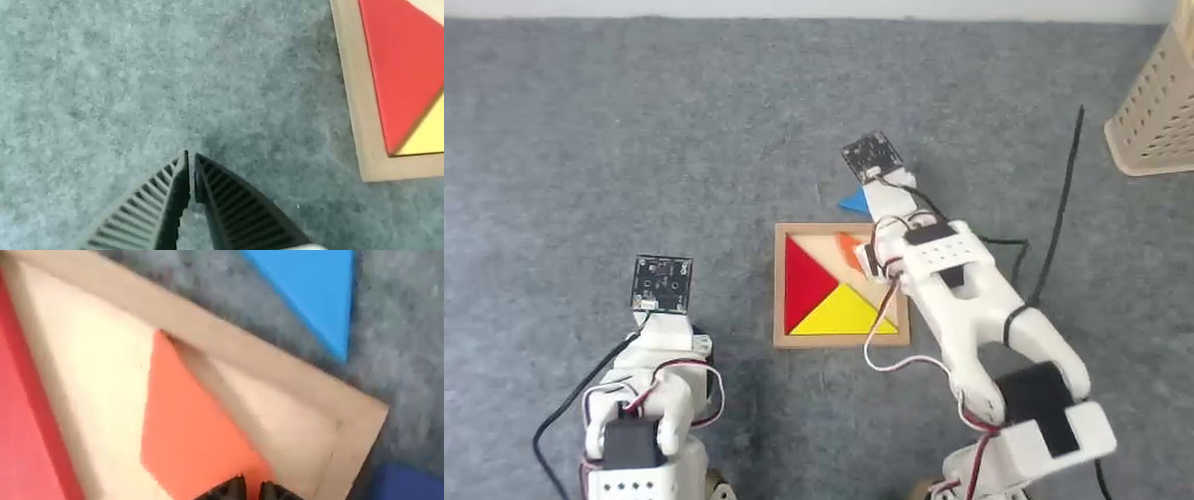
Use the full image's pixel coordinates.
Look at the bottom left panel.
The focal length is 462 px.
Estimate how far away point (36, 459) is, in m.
0.124
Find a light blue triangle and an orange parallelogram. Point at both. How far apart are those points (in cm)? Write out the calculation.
Light blue triangle: pixel (298, 263), depth ~ 12.1 cm
Orange parallelogram: pixel (196, 443), depth ~ 12.8 cm
Difference in the image plane ~ 5.5 cm
Depth difference = 12.8 - 12.1 = 0.7 cm
Straight-line distance = sqrt(difference in the image plane**2 + depth difference**2) = sqrt(5.5**2 + 0.7**2) = 5.5 cm
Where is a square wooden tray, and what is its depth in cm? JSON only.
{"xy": [356, 419], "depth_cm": 12.6}
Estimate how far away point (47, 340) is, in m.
0.127
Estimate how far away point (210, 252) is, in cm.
12.8
